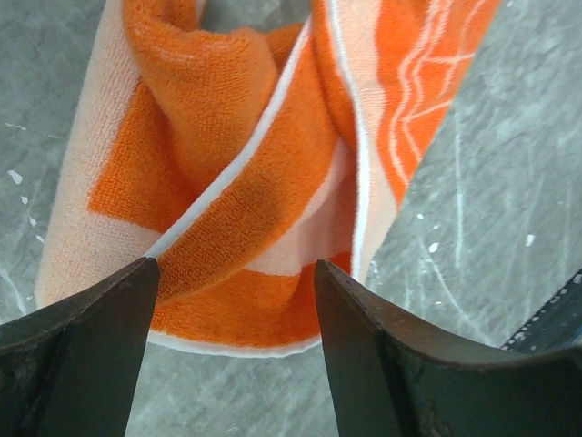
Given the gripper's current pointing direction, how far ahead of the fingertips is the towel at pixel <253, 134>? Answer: 4.7 centimetres
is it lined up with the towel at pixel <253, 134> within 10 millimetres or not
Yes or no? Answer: no
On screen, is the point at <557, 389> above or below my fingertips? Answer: below
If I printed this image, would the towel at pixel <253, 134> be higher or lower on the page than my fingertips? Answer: higher
